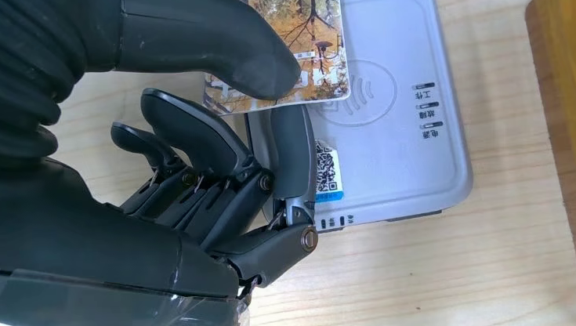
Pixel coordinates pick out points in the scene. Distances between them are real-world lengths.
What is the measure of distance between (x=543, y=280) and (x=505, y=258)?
0.061ft

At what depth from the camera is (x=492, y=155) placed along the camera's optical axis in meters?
0.159

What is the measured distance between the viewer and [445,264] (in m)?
0.155

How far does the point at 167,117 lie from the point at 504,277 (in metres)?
0.163

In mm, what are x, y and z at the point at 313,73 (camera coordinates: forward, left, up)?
(124, -9, 33)

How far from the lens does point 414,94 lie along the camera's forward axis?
0.135 m

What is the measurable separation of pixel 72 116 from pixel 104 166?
33mm

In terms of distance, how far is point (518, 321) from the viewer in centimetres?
15.0

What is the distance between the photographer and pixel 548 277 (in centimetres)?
15.1

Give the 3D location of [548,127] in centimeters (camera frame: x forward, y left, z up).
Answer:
(15.8, -12.4, 1.7)

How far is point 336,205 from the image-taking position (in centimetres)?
13.4

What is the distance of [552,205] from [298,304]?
0.417 feet

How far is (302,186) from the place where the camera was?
0.431ft

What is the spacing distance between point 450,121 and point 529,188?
62 mm

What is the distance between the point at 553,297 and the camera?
15.0cm

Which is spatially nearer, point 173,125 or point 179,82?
point 173,125

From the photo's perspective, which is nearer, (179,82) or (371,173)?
(371,173)

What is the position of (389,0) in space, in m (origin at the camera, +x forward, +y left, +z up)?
(0.139, -0.042, 0.067)

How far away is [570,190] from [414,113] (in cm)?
8.5

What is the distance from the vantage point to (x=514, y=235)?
0.154 m
